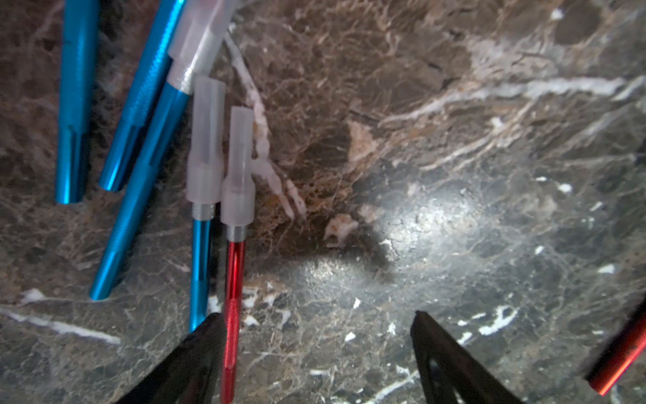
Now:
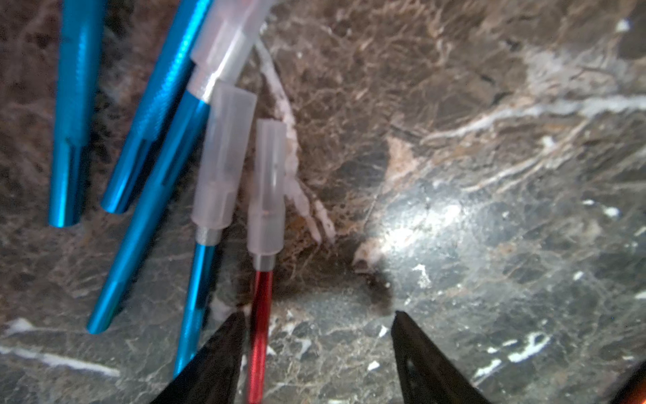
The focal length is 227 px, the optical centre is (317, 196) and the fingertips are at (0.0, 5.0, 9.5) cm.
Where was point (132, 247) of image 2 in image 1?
[125, 224]
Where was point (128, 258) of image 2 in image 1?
[122, 234]
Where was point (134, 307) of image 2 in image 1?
[131, 278]
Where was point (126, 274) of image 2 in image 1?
[121, 248]
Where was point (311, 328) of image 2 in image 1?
[290, 300]
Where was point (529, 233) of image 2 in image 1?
[487, 209]
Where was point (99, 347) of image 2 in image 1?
[102, 316]
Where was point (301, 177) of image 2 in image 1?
[272, 159]
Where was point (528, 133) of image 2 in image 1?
[477, 114]
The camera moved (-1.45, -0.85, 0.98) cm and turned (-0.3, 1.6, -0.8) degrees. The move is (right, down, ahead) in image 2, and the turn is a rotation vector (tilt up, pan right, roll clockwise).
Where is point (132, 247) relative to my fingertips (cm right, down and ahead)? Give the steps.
Match in image 1: (125, 224)
Lens distortion: small
Without the rotation = (125, 224) rotated by (0.3, -1.6, 0.8) degrees = (114, 221)
Parallax in y = 221 - 247 = -26 px
Pixels from centre = 221 - 196 = 25 px
Depth = (focal length * move down - pixels from centre * move ahead) / parallax = (227 * (-0.85) - 25 * 0.98) / (-26) = (-192.95 - 24.5) / (-26) = -217.45 / (-26) = 8.4 cm
Right of the camera = (x - centre x) * depth / focal length = (132 - 317) * 8.4 / 227 = -6.8 cm
Down from the camera = (y - centre y) * depth / focal length = (247 - 196) * 8.4 / 227 = 1.9 cm
From the fingertips = (right, down, depth) - fingertips = (-6.8, 1.9, 8.4) - (0.0, 5.0, 9.5) = (-6.8, -3.1, -1.1) cm
If I closed now, would that point be between the fingertips? no
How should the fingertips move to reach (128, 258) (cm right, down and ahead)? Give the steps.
Match in image 1: (122, 234)
Lens distortion: small
Without the rotation = (122, 234) rotated by (0.3, -1.6, 0.8) degrees = (110, 231)
Parallax in y = 231 - 258 = -27 px
Pixels from centre = 231 - 196 = 35 px
Depth = (focal length * move down - pixels from centre * move ahead) / parallax = (227 * (-0.85) - 35 * 0.98) / (-27) = (-192.95 - 34.3) / (-27) = -227.25 / (-27) = 8.4 cm
Right of the camera = (x - centre x) * depth / focal length = (128 - 317) * 8.4 / 227 = -7.0 cm
Down from the camera = (y - centre y) * depth / focal length = (258 - 196) * 8.4 / 227 = 2.3 cm
From the fingertips = (right, down, depth) - fingertips = (-7.0, 2.3, 8.4) - (0.0, 5.0, 9.5) = (-7.0, -2.7, -1.1) cm
If I closed now, would that point be between the fingertips? no
